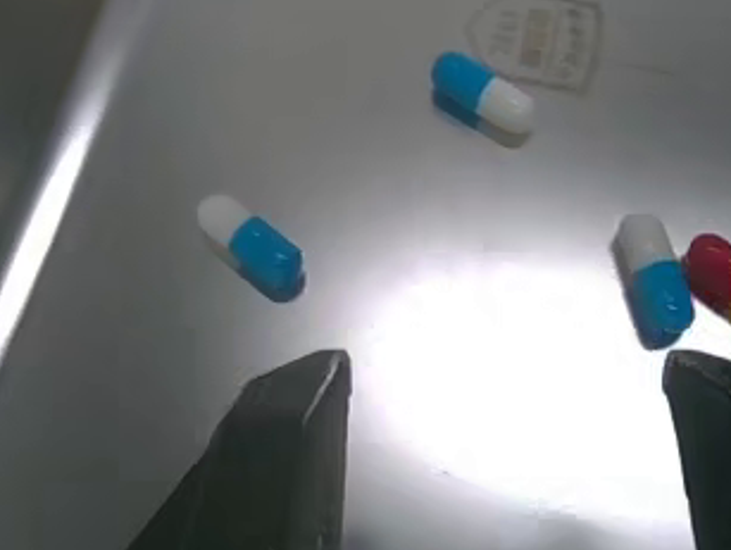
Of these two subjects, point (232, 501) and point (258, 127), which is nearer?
point (232, 501)

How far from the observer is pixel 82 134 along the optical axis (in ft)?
0.540

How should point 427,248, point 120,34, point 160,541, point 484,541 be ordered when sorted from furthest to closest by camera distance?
point 120,34
point 427,248
point 484,541
point 160,541

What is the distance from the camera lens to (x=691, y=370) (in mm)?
89

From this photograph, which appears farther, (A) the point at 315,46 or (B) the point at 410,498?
(A) the point at 315,46

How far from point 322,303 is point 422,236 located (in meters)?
0.019

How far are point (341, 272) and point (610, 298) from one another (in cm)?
4.2

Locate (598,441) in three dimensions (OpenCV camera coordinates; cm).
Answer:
(3.4, 2.4, 13.4)

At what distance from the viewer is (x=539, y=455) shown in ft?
0.439

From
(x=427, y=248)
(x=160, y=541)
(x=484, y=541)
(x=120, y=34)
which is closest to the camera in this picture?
(x=160, y=541)

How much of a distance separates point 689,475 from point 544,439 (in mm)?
45

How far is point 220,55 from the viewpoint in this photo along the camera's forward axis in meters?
0.169

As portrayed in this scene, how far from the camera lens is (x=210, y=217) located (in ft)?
0.499

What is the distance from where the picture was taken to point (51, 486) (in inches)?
5.47

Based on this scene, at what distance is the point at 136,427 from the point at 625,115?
93 millimetres

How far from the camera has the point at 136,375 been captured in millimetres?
145

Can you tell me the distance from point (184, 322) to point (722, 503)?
0.090 metres

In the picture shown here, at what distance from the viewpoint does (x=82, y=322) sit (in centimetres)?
14.9

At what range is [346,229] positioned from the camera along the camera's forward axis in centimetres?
15.2

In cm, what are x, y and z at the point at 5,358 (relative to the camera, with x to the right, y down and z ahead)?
(-5.5, 1.3, 14.8)

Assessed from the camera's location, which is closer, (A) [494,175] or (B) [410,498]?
(B) [410,498]

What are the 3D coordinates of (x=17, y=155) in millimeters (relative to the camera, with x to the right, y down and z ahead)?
(-57, -20, 161)
